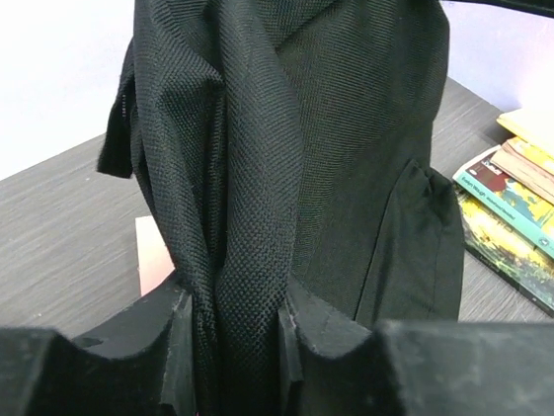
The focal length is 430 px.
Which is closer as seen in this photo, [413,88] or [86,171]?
[413,88]

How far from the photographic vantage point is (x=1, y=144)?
580mm

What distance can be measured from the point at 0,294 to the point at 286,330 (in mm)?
540

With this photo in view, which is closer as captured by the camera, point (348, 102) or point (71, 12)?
point (348, 102)

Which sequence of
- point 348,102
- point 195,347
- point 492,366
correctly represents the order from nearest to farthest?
point 492,366 → point 195,347 → point 348,102

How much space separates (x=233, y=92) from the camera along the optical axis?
11.3 centimetres

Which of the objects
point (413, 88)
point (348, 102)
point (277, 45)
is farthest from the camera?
point (413, 88)

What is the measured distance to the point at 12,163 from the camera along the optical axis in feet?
1.980

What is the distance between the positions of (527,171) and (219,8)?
2.132 ft

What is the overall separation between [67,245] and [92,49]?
0.281 meters

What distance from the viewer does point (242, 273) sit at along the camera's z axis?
3.95 inches

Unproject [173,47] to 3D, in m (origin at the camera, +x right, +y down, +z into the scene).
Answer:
(-0.028, -0.044, 0.114)

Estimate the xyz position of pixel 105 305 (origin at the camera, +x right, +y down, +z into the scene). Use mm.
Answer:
(-210, 119, 502)

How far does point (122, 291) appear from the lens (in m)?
0.517

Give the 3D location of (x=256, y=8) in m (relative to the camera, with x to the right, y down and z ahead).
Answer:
(-0.007, -0.064, 0.135)

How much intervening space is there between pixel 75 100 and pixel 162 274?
1.052 feet

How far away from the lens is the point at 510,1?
17.3cm

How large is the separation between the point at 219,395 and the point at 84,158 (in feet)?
2.001

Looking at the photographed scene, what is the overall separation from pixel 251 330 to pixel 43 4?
0.568 meters

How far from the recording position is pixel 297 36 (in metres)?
0.153

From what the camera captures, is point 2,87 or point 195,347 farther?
point 2,87

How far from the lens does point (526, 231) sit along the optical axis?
0.612 metres

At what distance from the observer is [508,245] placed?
2.023 feet
